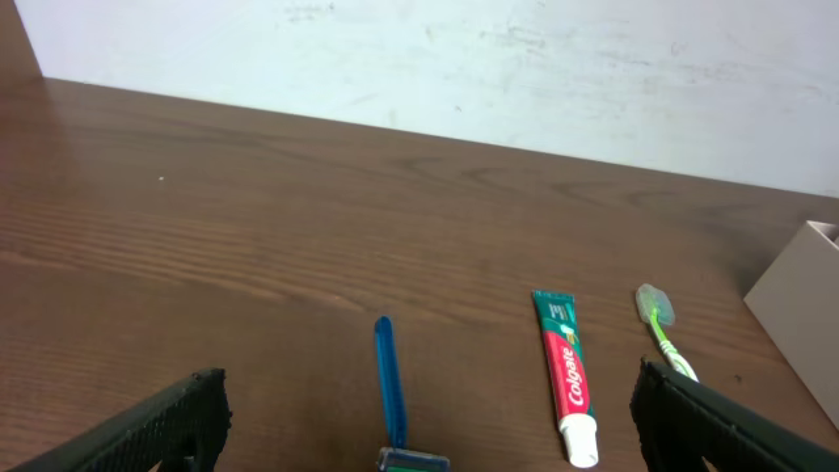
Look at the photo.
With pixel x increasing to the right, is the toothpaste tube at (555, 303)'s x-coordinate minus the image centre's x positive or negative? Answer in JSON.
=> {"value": "positive"}
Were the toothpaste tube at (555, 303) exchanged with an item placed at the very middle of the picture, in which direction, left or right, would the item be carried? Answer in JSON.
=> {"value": "right"}
